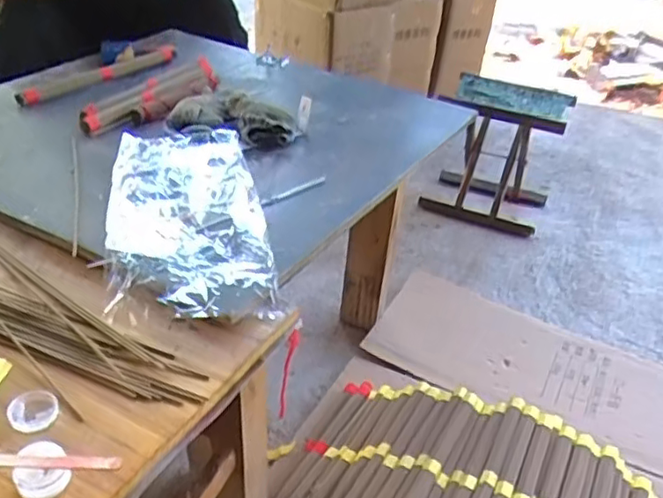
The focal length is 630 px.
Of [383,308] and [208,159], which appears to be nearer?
[208,159]

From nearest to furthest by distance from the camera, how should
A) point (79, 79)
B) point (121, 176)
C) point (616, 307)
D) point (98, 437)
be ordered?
point (98, 437) < point (121, 176) < point (79, 79) < point (616, 307)

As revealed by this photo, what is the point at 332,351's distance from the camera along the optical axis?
47.52 inches

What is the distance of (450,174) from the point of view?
184.6cm

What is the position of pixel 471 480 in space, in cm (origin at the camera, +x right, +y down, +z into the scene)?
(18.0, 29.8, 79.8)

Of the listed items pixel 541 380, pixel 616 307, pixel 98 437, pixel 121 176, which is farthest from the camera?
pixel 616 307

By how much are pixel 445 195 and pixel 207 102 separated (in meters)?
0.883

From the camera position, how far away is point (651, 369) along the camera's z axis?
1.211 metres

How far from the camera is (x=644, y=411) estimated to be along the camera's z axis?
1.104 metres

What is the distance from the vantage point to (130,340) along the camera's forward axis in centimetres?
56.8

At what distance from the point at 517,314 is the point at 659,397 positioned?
12.13 inches

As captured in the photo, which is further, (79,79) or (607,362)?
(607,362)

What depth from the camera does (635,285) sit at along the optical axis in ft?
4.768

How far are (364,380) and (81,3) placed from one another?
0.998 meters

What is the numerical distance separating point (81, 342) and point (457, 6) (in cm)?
217.5

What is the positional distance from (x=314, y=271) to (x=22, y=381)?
0.891 meters

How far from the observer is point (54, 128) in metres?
0.949

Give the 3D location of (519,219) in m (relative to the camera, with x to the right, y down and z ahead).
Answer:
(0.486, -0.076, 1.650)

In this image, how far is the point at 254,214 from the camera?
721 millimetres

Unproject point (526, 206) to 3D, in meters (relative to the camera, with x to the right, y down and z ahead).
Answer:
(0.517, -0.111, 1.693)

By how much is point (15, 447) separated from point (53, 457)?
53 millimetres

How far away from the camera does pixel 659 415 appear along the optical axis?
110.1 cm

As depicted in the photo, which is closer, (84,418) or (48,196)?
(84,418)
